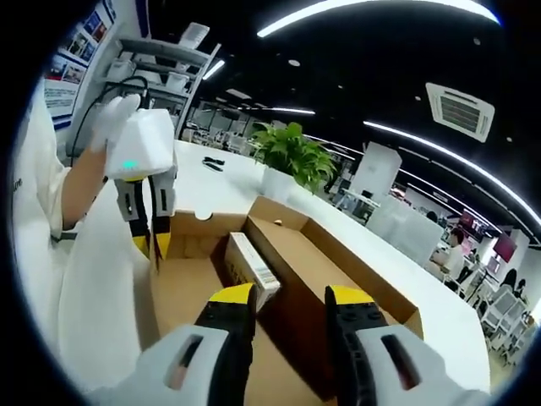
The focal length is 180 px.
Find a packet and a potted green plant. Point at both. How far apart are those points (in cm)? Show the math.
Packet: pixel (254, 271), depth ≈ 21.1 cm
Potted green plant: pixel (296, 156), depth ≈ 66.8 cm
Offset across the image ≈ 28.3 cm
Depth offset = 66.8 - 21.1 = 45.7 cm
Total distance = √(offset across the image² + depth offset²) = √(28.3² + 45.7²) = 53.8 cm
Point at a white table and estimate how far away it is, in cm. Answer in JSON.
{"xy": [210, 182], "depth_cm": 65.6}
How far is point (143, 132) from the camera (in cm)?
11.2
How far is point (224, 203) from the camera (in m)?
0.530
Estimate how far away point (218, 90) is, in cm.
422.5
